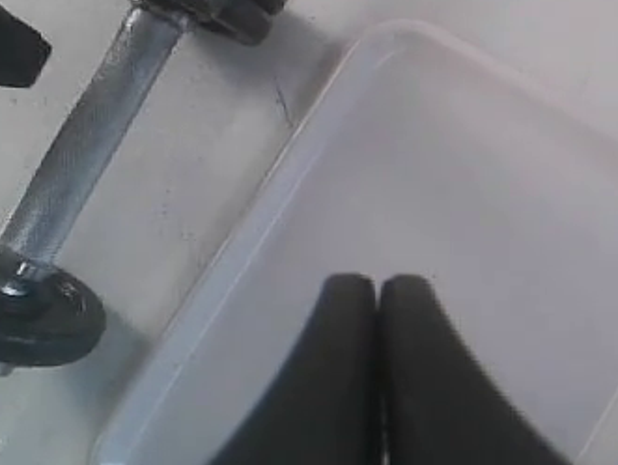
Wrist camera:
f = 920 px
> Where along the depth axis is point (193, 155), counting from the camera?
approximately 18.1in
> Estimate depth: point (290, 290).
approximately 17.1in
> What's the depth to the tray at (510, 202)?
approximately 16.6in
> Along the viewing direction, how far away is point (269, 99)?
approximately 18.0in
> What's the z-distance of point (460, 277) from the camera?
approximately 16.5in
